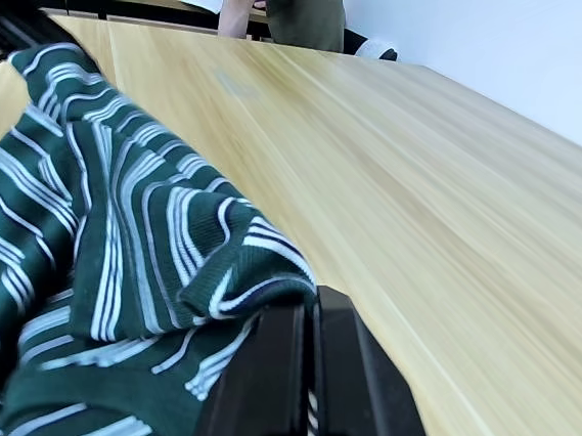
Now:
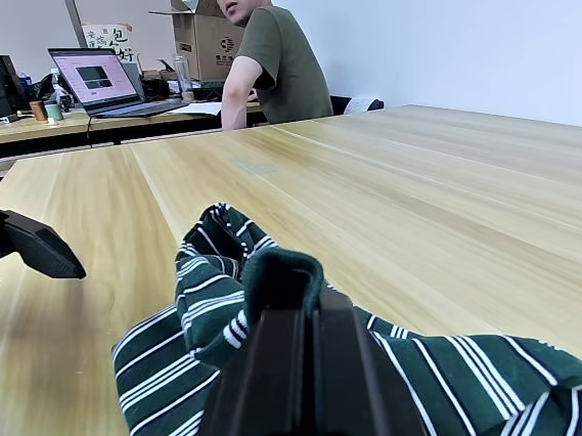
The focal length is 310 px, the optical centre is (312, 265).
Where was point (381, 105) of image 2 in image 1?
[393, 57]
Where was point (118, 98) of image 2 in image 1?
out of view
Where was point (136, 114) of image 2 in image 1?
out of view
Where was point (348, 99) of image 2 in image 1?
[363, 39]
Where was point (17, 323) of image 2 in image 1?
out of view
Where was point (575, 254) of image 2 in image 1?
[488, 251]
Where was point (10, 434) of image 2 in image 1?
out of view
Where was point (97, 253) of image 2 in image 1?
hidden
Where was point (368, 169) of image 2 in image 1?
[349, 122]
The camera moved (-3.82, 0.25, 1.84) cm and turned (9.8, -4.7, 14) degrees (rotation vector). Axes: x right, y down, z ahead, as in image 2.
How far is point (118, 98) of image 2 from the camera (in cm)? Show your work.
Same point in image 1: out of view, so can't triangulate
Depth ≈ 115.1 cm
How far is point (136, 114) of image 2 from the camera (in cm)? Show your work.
Same point in image 1: out of view, so can't triangulate
Depth ≈ 106.3 cm
